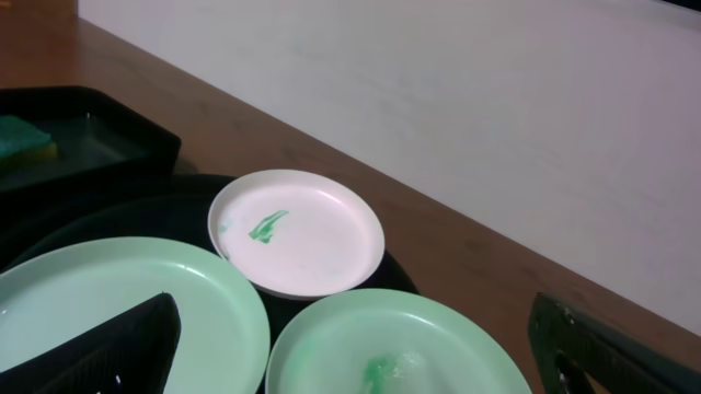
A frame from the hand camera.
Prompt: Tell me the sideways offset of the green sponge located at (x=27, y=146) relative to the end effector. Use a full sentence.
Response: Lining my fingers up with the green sponge located at (x=27, y=146) takes a sideways move of 31.6 centimetres to the left.

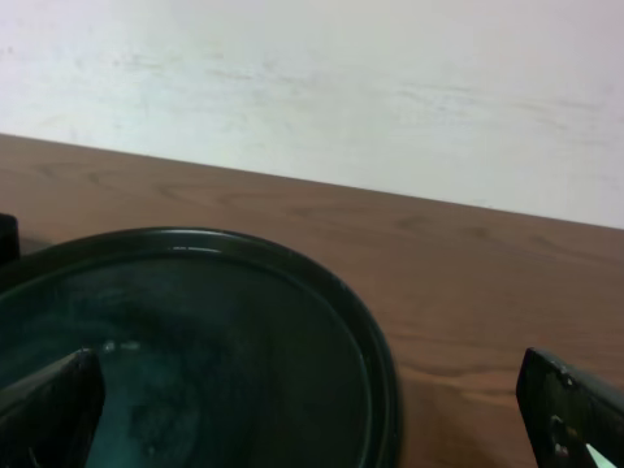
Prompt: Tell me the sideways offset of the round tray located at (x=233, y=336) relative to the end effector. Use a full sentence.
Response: Lining my fingers up with the round tray located at (x=233, y=336) takes a sideways move of 5.7 centimetres to the left.

